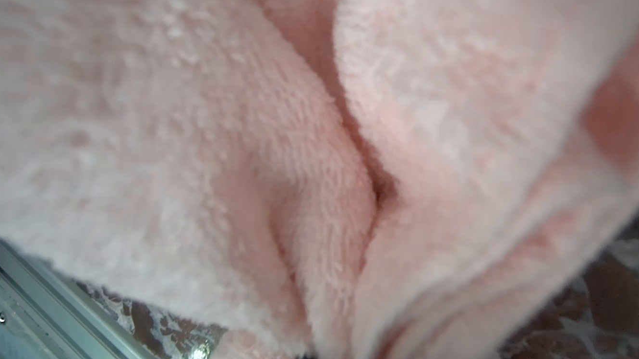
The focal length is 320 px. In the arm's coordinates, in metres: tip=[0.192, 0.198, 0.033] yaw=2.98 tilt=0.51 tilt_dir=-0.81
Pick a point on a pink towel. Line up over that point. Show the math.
Pink towel: at (161, 90)
Going straight down, the gripper lands at: (401, 267)
Offset right in the picture ≈ -0.015 m
Offset up in the picture ≈ 0.064 m
Picture right, in the arm's axes = (cos(yaw), sin(yaw)) = (cos(2.98), sin(2.98)) = (-0.987, 0.161)
Picture up, in the arm's axes = (-sin(yaw), cos(yaw)) = (-0.161, -0.987)
Move = offset right × picture right + offset up × picture up = -0.015 × (-0.987, 0.161) + 0.064 × (-0.161, -0.987) = (0.005, -0.066) m
Goal = tip + move = (0.192, 0.198) + (0.005, -0.066) = (0.197, 0.132) m
Distance to move = √(0.005² + (-0.066)²) = 0.066 m
Lined up before moving (within 0.02 m)? 0.066 ≥ 0.02, so no
